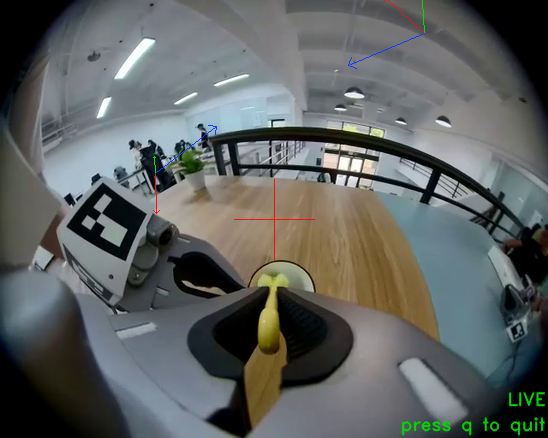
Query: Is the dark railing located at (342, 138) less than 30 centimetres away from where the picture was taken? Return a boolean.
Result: False
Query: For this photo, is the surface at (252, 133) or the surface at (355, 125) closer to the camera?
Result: The surface at (252, 133)
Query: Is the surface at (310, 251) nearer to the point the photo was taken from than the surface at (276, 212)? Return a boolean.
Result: True
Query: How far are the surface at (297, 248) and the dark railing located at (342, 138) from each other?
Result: 68.4 centimetres
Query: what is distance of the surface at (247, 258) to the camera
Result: 29.1 centimetres
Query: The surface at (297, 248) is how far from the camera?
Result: 30.9 centimetres
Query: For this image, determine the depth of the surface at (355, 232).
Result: 34.5 centimetres
